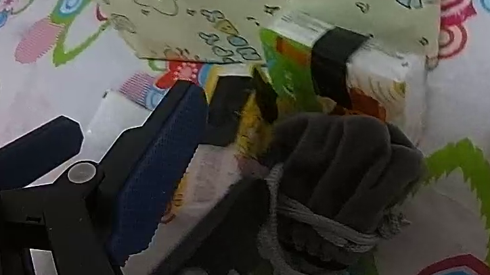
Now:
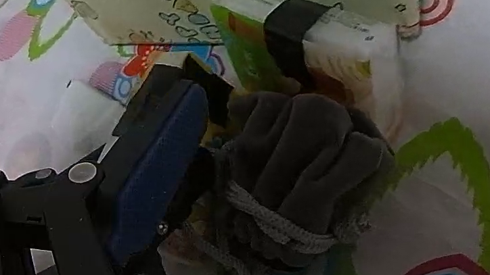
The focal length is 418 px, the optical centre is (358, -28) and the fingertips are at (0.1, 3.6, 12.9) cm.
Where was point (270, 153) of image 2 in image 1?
[326, 166]
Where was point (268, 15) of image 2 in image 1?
[315, 41]
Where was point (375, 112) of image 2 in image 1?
[405, 129]
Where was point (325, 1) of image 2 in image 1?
[362, 31]
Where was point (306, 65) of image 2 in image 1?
[347, 85]
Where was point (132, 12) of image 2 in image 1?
[172, 30]
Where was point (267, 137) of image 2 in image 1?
[323, 152]
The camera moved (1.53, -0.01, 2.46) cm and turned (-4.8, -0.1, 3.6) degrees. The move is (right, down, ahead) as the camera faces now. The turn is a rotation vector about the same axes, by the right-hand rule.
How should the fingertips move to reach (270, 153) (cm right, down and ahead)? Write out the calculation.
Match in image 1: (326, 166)
Lens distortion: too large to triangulate
Depth by eye ≈ 11.4 cm
Right of the camera ≈ -2.6 cm
Down from the camera ≈ 5.4 cm
From the fingertips = (right, down, depth) − fingertips = (-2.6, 5.4, 11.4) − (0.1, 3.6, 12.9) = (-2.7, 1.8, -1.5) cm
Would closing now pinch that exact spot? maybe
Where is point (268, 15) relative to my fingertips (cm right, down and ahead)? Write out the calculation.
Match in image 1: (315, 41)
Lens distortion: small
Without the rotation = (315, 41) rotated by (4.8, 0.1, -3.6) degrees = (319, 8)
Parallax in x = 319 − 268 = 51 px
Pixels from centre = 319 − 358 = -39 px
Depth = (focal length × move right − pixels from centre × move ahead) / parallax = (418 × 1.53 − (-39) × 2.46) / 51 = (639.54 − (-95.94)) / 51 = 735.48 / 51 = 14.4 cm
Right of the camera = (x − centre x) × depth / focal length = (268 − 358) × 14.4 / 418 = -3.1 cm
Down from the camera = (y − centre y) × depth / focal length = (15 − (-28)) × 14.4 / 418 = 1.5 cm
From the fingertips = (right, down, depth) − fingertips = (-3.1, 1.5, 14.4) − (0.1, 3.6, 12.9) = (-3.2, -2.1, 1.5) cm
Would closing now pinch that exact spot? no
